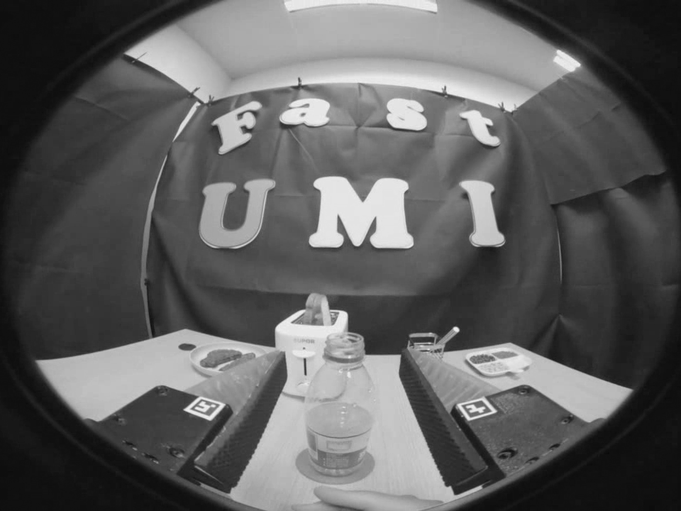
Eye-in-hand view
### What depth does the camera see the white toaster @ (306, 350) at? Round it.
34 centimeters

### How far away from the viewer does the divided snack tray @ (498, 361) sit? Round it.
42 centimeters

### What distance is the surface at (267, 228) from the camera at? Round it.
75 centimeters

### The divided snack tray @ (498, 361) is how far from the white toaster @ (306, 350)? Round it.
46 centimeters

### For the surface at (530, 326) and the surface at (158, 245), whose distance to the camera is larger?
The surface at (158, 245)

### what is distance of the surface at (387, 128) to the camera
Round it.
80 centimeters

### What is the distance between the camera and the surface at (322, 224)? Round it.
74 centimeters

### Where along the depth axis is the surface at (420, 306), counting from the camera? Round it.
67 centimeters

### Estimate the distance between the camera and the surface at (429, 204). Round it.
73 centimeters

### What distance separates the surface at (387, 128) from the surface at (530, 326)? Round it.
106 centimeters

